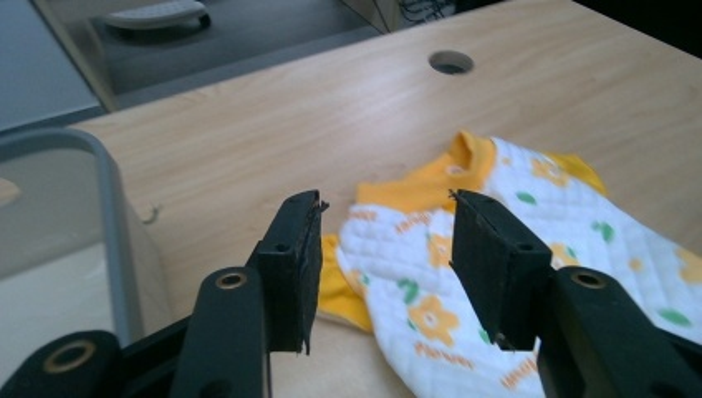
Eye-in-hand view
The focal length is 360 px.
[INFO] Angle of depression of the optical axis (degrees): 51
